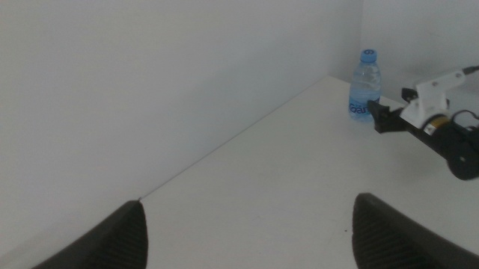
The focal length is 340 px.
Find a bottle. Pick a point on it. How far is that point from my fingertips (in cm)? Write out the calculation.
Where the fingertips would meet: pixel (253, 217), depth ≈ 11.9 cm
Bottle: pixel (365, 84), depth ≈ 71.4 cm
Ahead = object depth - fingertip depth = 71.4 - 11.9 = 59.5 cm
Right of the fingertips ≈ 25.4 cm
Down from the fingertips ≈ -13.7 cm
Total distance = √(ahead² + right² + down²) = √(59.5² + 25.4² + (-13.7)²) = 66.1 cm
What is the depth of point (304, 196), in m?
0.639
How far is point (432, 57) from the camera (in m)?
0.832
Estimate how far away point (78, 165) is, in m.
0.581
